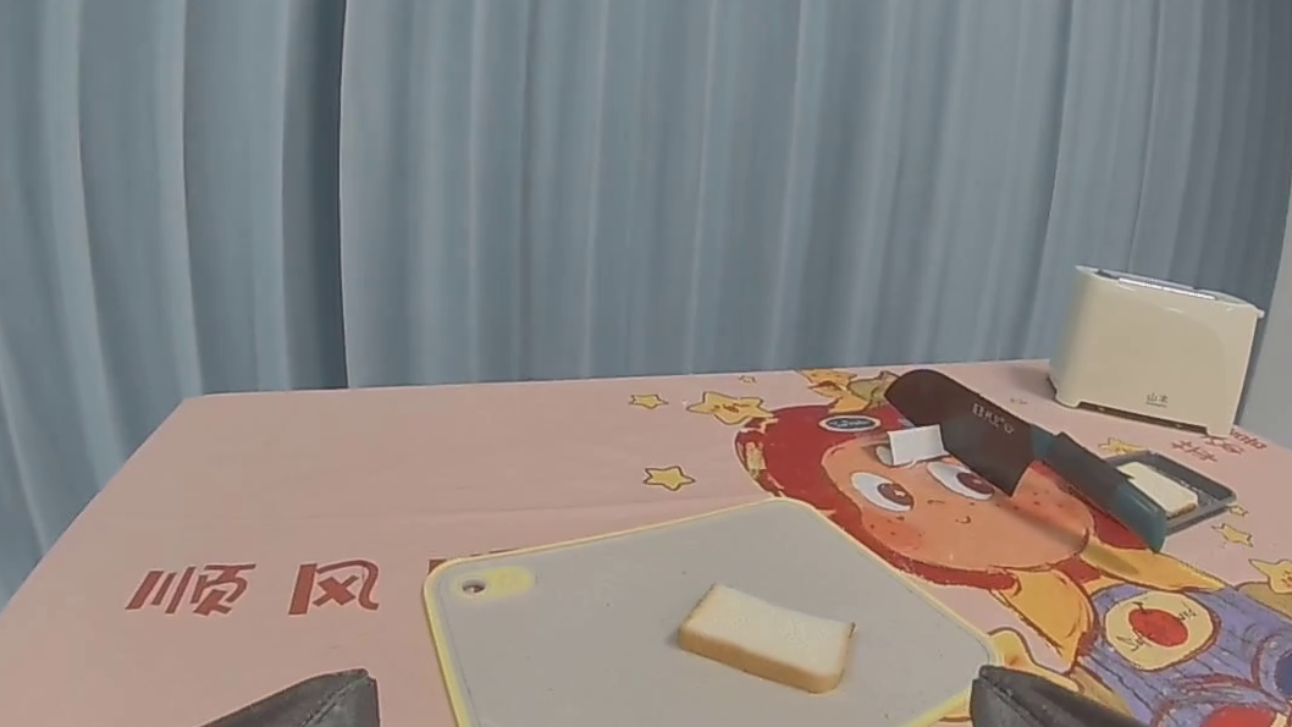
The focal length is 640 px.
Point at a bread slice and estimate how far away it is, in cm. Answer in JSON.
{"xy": [745, 632], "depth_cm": 28.9}
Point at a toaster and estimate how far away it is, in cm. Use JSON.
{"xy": [1160, 352], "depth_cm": 61.3}
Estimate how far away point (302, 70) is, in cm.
87.5
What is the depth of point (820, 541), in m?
0.39
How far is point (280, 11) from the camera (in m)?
0.82
